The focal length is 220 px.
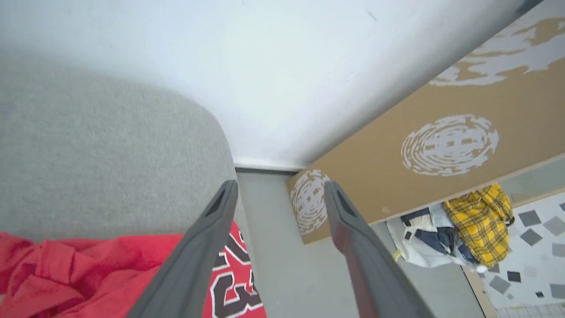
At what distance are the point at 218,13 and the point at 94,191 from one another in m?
0.294

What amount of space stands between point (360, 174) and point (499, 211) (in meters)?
0.641

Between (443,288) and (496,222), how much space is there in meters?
0.395

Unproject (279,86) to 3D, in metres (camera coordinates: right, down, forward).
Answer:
(-0.005, -0.162, 0.488)

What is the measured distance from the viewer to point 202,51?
374 millimetres

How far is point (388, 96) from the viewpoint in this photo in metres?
0.618

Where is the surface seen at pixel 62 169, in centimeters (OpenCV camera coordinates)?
(-21.1, 1.1, 20.0)

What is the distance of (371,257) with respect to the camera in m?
0.066

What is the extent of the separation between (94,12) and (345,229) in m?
0.412

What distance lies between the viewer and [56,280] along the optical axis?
5.42 inches

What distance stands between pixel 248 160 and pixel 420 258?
82.0 centimetres

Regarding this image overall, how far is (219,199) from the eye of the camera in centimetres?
9.4

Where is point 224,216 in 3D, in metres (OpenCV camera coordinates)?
(-0.023, 0.023, 0.087)

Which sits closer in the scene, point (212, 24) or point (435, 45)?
point (212, 24)

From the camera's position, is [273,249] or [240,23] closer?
[240,23]

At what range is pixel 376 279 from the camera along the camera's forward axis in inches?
2.41

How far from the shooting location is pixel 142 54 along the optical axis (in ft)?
1.153

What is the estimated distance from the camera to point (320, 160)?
0.699 m

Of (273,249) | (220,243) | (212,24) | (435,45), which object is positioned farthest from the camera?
(273,249)

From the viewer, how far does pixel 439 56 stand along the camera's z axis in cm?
53.0

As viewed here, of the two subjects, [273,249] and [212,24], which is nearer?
[212,24]

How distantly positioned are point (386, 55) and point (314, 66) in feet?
0.567

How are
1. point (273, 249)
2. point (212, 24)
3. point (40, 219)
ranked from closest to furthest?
1. point (40, 219)
2. point (212, 24)
3. point (273, 249)
